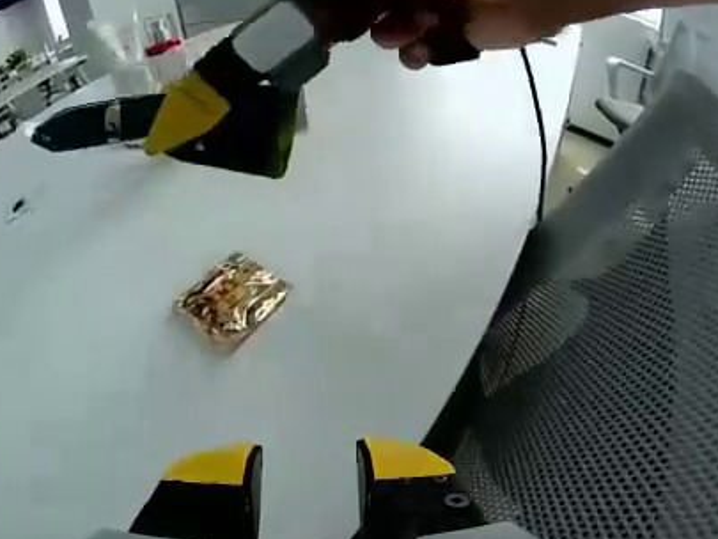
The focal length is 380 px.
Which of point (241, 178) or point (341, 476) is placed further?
point (241, 178)

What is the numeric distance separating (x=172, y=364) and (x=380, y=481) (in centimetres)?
16.6

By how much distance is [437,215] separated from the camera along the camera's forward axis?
293mm

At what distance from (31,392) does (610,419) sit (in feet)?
1.135

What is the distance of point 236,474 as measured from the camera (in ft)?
0.281

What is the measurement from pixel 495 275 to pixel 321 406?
146 millimetres

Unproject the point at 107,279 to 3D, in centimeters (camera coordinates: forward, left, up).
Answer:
(25.0, 19.9, -0.8)

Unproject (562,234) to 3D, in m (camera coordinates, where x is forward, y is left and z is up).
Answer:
(0.248, -0.152, 0.025)

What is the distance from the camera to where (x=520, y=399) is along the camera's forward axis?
0.187 m

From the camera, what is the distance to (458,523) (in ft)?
0.221

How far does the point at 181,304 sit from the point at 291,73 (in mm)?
169

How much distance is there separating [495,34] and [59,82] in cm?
518.7

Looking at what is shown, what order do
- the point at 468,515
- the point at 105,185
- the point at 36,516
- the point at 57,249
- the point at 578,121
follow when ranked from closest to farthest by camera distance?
the point at 468,515, the point at 36,516, the point at 57,249, the point at 105,185, the point at 578,121

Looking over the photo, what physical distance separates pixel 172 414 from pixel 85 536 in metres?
0.095

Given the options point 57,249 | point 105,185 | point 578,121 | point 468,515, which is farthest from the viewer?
point 578,121

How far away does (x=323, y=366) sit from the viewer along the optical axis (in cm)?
20.4

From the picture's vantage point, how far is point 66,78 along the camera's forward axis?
9.874 ft

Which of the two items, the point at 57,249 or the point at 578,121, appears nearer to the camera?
the point at 57,249

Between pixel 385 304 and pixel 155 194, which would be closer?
pixel 385 304

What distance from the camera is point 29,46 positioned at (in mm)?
3034

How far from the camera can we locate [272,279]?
0.246 meters

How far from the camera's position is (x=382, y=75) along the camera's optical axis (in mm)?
536

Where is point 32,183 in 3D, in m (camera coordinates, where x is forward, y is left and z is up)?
(0.385, 0.473, 0.132)
